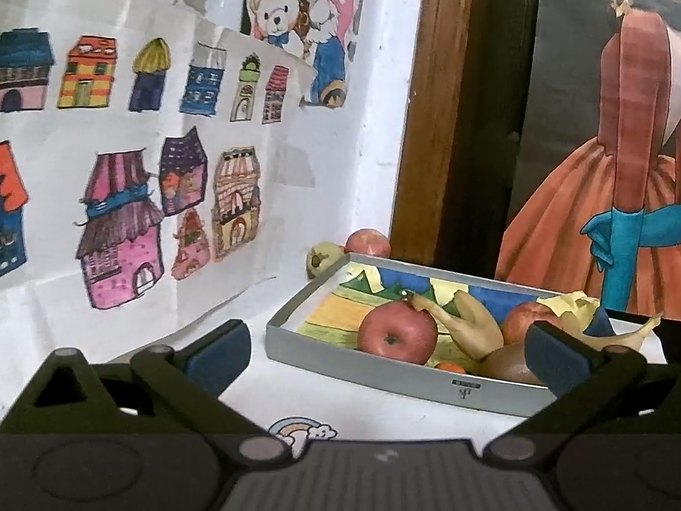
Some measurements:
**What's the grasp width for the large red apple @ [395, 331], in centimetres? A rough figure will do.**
It measures about 7cm.

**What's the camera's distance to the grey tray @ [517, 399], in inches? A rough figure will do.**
The depth is 13in.

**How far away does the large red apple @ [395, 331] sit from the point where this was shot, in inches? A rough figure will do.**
I'd estimate 14in.

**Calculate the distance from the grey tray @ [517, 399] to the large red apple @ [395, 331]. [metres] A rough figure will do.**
Looks like 0.12m.

